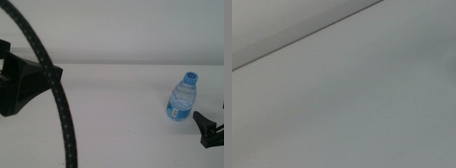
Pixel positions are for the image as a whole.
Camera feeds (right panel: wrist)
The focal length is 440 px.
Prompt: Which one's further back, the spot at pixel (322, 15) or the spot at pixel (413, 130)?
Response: The spot at pixel (322, 15).

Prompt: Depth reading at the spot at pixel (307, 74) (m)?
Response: 0.611 m.

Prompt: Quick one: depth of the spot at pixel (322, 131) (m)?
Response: 0.552 m.

